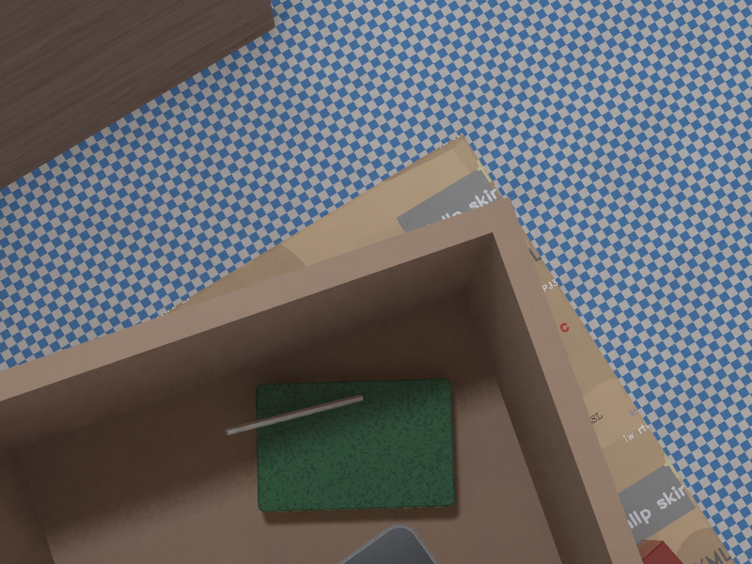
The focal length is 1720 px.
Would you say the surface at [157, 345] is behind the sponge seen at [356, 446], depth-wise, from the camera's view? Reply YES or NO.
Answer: NO
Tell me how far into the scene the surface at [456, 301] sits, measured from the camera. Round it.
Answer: 100 cm
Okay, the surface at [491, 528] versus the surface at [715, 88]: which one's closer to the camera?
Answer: the surface at [491, 528]
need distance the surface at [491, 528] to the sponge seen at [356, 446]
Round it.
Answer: 9 cm
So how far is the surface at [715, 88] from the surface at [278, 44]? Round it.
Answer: 44 cm
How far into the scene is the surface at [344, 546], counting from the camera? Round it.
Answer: 98 cm
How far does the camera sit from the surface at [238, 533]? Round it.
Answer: 98 cm
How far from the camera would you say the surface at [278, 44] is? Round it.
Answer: 171 cm
